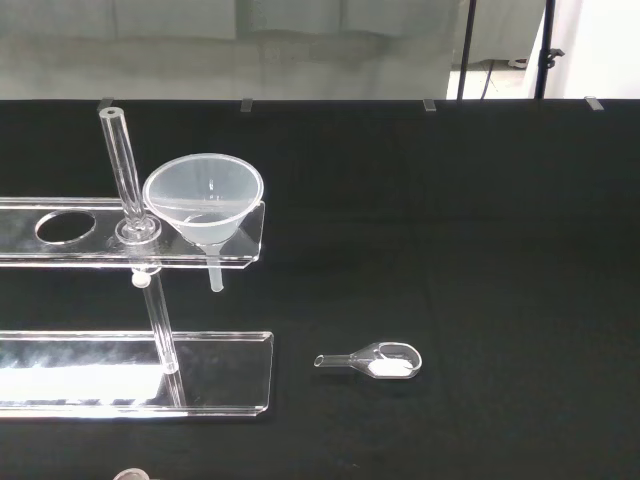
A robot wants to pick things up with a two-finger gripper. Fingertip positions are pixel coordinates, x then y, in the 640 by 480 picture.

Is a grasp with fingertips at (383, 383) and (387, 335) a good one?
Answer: Yes

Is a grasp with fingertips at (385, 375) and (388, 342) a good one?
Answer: Yes

